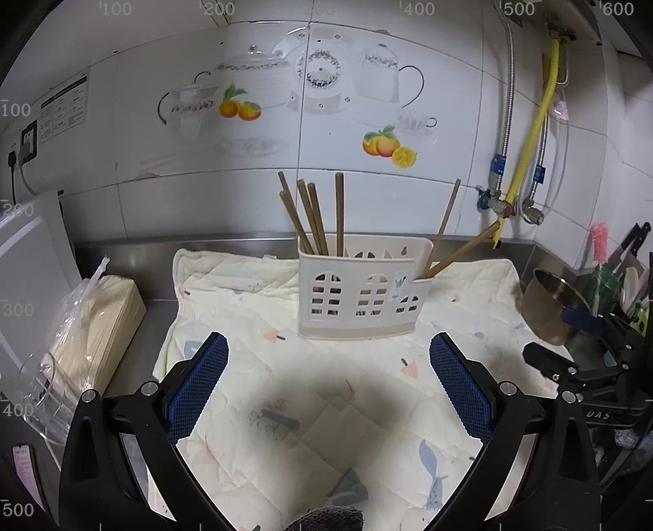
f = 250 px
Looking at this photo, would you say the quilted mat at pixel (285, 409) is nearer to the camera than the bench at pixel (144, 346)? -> yep
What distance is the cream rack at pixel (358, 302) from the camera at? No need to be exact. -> 33 centimetres
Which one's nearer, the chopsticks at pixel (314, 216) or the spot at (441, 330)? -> the chopsticks at pixel (314, 216)
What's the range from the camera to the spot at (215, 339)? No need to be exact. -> 10 centimetres
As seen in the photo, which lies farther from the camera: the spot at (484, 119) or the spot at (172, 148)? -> the spot at (484, 119)
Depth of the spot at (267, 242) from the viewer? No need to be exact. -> 39 centimetres
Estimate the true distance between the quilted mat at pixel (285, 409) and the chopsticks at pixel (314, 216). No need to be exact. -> 22 centimetres
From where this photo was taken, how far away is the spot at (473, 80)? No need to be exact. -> 32 centimetres
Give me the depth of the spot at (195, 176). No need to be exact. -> 34 centimetres
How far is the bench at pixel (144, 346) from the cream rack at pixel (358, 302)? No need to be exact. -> 34 centimetres
